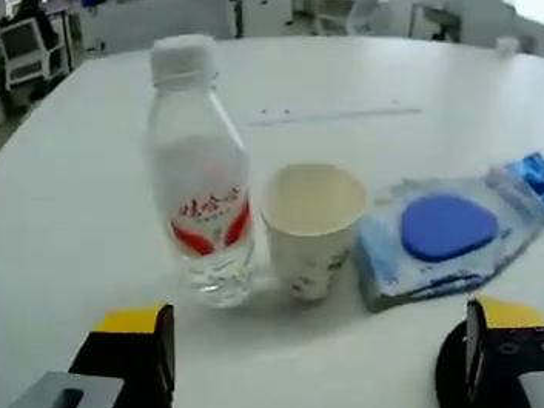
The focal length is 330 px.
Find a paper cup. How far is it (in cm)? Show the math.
Position in the image: (313, 200)
Edge pixels: (287, 290), (326, 164)
Size in pixels = √((326 - 287)² + (290 - 164)²) = 132 px
Actual size ≈ 9.0 cm
Distance = focal length · actual size / size in pixels = 330 · 9.0 / 132 = 22.5 cm
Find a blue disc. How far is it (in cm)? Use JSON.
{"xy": [443, 227], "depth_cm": 27.8}
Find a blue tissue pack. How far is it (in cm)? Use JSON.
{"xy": [526, 193], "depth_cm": 30.5}
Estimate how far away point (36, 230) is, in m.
0.247
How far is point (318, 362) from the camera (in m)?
0.184
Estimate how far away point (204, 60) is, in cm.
13.5
